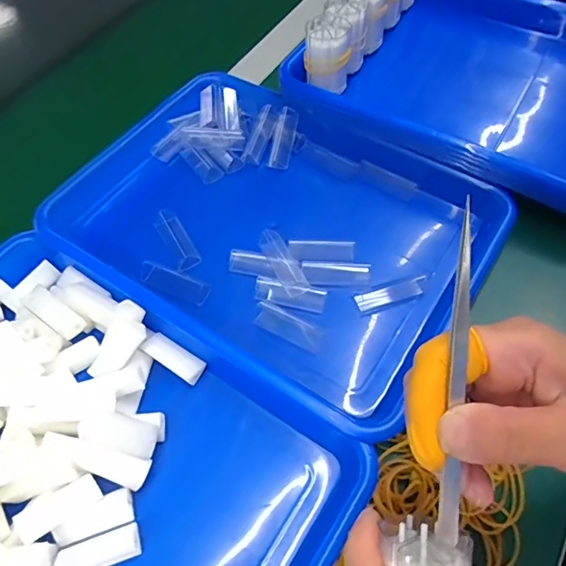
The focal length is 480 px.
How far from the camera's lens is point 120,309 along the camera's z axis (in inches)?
13.37

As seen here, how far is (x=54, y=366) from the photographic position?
1.102 feet

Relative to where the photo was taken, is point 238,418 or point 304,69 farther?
point 304,69

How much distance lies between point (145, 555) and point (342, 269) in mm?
238

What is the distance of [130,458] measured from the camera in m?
0.297

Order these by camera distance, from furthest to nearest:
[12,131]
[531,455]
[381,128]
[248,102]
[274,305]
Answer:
[12,131] > [248,102] > [381,128] > [274,305] > [531,455]

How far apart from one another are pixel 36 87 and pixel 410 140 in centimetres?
170.7

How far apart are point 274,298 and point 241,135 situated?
16.9 cm

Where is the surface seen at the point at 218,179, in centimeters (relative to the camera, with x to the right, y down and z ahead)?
(-5.9, -9.5, 43.9)

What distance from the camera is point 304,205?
43.4cm

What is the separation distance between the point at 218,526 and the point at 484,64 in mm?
510

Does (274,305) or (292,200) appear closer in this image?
(274,305)

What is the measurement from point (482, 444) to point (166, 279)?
0.862ft

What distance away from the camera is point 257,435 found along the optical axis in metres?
0.324

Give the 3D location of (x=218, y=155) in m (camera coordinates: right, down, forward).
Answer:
(-0.060, -0.118, 0.446)

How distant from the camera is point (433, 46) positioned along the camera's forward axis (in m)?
0.533

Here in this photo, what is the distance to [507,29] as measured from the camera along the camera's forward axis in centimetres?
53.8

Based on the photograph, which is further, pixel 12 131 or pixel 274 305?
pixel 12 131

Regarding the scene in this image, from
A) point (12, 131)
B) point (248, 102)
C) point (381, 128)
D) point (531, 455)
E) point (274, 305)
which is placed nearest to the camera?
point (531, 455)

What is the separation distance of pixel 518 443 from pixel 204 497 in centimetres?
20.3

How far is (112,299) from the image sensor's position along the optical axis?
35.6cm

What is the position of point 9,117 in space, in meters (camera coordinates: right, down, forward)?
(-0.969, -0.585, 1.699)

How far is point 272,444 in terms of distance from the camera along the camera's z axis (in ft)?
1.051
